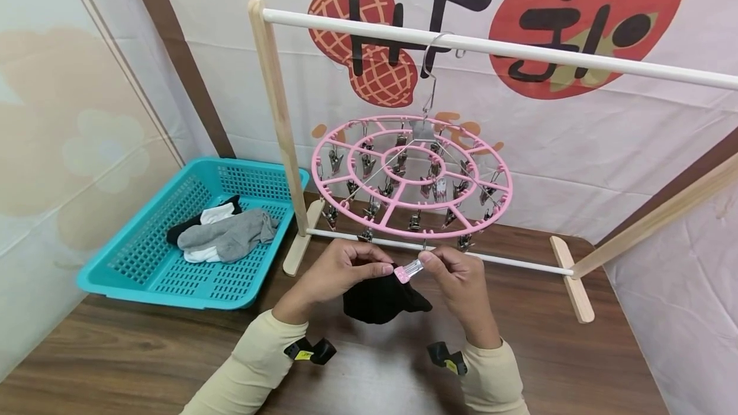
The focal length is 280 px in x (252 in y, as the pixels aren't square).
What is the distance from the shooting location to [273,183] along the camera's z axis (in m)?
0.684

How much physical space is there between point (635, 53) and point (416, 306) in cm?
50.7

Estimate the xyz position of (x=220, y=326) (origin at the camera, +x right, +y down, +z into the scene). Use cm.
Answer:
(-25.2, 22.5, 49.6)

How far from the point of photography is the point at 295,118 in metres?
0.558

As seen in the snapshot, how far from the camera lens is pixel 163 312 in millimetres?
518

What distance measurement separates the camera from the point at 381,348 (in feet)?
1.610

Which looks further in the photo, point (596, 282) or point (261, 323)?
point (596, 282)

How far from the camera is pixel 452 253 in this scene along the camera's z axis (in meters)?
0.338

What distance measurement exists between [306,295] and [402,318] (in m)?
0.263

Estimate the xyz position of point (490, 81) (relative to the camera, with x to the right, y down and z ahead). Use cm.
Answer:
(20.0, -23.2, 46.0)

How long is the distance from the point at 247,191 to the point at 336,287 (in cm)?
46.5

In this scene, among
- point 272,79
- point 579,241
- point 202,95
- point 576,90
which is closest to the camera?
point 272,79

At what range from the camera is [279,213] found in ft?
2.143

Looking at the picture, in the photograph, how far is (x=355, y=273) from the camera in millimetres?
345

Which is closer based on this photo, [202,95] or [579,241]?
[202,95]

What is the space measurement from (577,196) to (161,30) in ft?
2.778

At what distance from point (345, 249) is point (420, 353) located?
0.282 meters

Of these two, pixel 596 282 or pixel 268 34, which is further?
pixel 596 282

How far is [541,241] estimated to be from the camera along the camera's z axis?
0.678m

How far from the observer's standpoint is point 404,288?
34.8cm

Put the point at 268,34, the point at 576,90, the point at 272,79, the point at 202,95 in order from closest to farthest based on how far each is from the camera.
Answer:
the point at 268,34, the point at 272,79, the point at 576,90, the point at 202,95

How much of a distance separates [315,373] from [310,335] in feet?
0.229

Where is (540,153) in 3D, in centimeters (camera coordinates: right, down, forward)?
(34.2, -12.1, 55.2)
